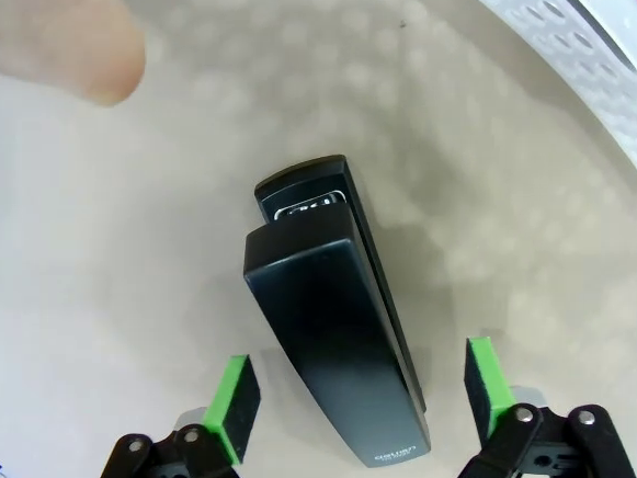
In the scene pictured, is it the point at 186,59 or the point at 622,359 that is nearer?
the point at 186,59

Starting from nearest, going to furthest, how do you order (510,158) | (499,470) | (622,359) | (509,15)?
(499,470) < (509,15) < (510,158) < (622,359)

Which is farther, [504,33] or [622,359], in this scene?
[622,359]

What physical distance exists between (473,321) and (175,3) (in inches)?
6.52

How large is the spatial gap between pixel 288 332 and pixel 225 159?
67 mm

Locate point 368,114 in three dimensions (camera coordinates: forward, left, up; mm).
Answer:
(127, -17, 41)

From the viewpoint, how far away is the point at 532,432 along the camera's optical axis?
0.265 feet

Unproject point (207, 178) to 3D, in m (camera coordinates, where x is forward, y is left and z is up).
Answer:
(0.135, 0.039, 0.021)

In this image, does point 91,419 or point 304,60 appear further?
point 91,419

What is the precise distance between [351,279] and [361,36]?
80 millimetres

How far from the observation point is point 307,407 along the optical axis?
0.17m

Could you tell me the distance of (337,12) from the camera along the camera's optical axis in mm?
114

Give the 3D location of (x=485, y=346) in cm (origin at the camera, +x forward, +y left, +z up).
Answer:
(12.2, -5.6, -3.6)

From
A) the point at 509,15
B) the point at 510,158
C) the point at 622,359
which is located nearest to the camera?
the point at 509,15

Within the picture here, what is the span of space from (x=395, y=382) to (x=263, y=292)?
0.05 metres

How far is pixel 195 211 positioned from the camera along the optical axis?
139mm

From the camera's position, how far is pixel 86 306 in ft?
0.51

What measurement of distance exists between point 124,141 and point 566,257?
0.18m

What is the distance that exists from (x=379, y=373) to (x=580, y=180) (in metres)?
0.11

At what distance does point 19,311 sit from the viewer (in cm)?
15.9

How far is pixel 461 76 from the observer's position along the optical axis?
0.12 meters

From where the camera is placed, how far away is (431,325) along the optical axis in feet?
0.51

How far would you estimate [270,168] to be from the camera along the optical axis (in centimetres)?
13.4
